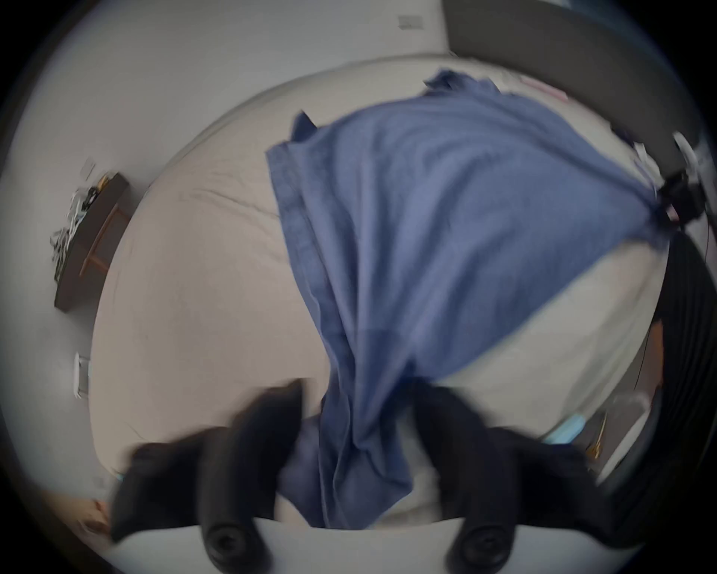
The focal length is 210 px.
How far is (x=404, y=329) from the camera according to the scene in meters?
0.124

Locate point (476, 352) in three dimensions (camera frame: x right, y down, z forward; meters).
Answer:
(0.071, 0.039, 0.112)

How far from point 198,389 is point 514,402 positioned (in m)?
0.251

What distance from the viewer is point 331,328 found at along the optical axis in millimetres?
134

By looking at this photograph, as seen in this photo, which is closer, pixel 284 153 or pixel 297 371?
pixel 297 371

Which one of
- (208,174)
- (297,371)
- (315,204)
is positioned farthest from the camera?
(208,174)

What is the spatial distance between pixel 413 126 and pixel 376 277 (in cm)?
21.5

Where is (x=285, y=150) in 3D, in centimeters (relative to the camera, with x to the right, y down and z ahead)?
(-11.4, -21.3, 27.3)

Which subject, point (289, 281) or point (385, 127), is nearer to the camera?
point (289, 281)

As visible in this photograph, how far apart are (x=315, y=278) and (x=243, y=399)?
11.4 cm

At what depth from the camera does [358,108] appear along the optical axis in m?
0.310

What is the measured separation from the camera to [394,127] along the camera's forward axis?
0.711 feet

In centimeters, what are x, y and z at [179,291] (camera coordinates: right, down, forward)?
(-22.8, 0.5, 20.6)

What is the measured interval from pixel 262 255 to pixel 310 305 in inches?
3.26

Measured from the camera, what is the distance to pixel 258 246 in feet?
0.652

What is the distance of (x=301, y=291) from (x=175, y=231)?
1.071ft

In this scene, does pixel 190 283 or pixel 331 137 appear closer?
pixel 190 283

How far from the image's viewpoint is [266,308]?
6.53 inches

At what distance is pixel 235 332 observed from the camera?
162 millimetres

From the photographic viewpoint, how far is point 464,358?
11.2cm

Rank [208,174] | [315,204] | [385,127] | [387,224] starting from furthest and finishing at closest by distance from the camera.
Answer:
[208,174] > [385,127] > [315,204] > [387,224]

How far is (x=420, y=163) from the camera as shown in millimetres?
184

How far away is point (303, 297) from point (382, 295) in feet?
0.203
